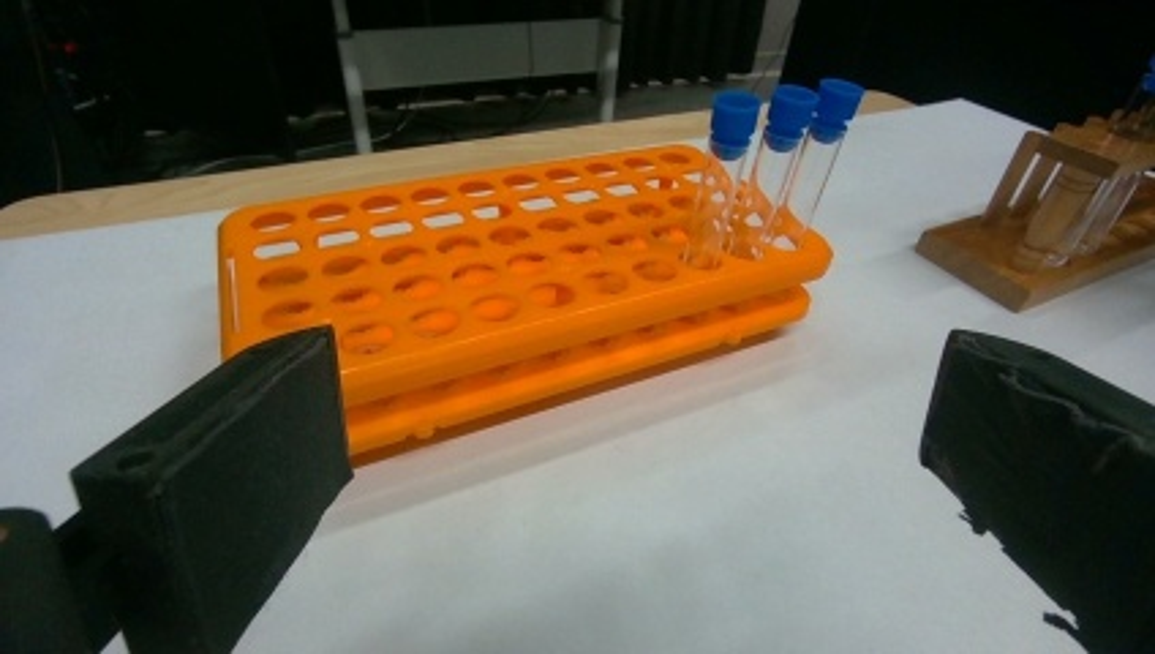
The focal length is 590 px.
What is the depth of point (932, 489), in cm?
22.3
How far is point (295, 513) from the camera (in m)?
0.072
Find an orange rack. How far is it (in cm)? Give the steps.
Position in the image: (499, 284)
Endpoints: (224, 343), (827, 248)
Size in pixels = √((827 - 224)² + (343 - 248)²) = 610 px
Real size ≈ 24.0 cm
Distance from the camera = focal length · real size / size in pixels = 590 · 24.0 / 610 = 23.2 cm
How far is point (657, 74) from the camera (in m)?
2.407
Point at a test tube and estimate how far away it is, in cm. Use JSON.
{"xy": [736, 102], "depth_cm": 20.2}
